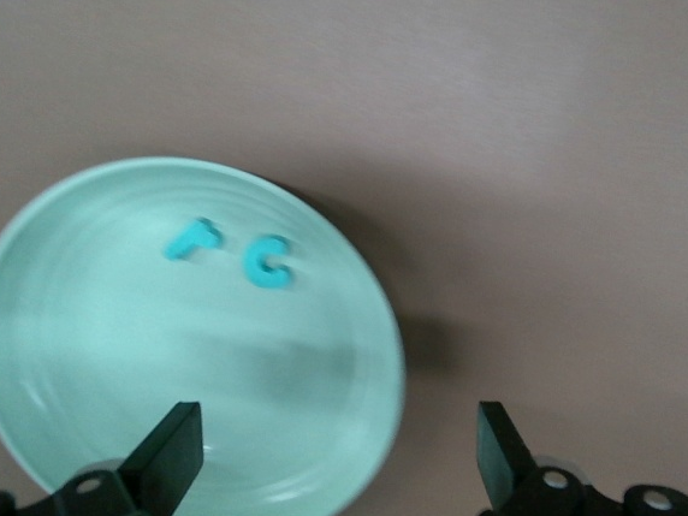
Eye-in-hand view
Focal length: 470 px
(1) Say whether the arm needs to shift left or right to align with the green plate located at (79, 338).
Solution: Left, I think.
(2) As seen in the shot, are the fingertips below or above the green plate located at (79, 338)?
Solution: The fingertips appear below the green plate located at (79, 338) in the shot.
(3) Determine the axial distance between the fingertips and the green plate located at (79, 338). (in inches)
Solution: 2.7 in ahead.
